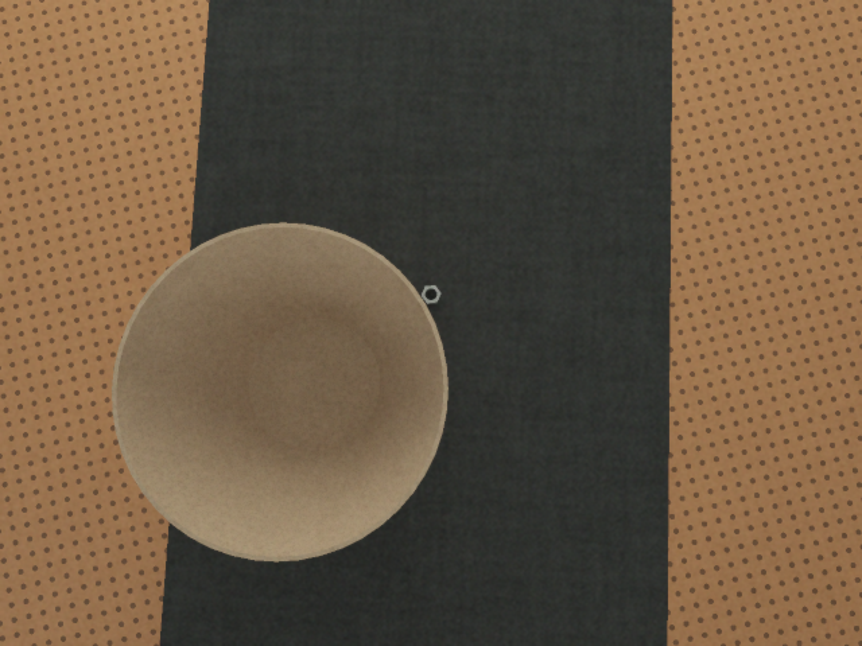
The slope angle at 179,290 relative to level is 72°.
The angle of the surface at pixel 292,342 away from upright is 90°.
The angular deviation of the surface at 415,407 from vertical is 27°.
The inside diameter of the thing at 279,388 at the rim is 5.5 in.
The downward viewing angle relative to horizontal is 85°.
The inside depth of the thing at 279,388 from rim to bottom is 2.7 in.
